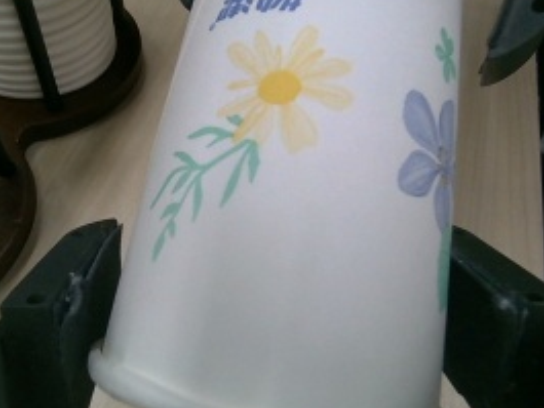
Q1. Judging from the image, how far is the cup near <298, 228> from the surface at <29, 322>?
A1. Best guess: 3.8 cm.

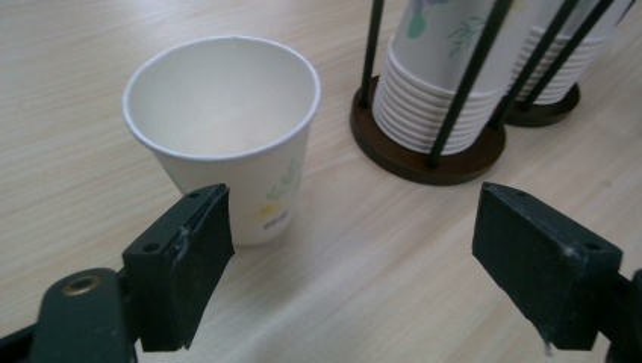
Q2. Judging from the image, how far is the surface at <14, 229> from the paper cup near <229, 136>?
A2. Best guess: 11.9 cm.

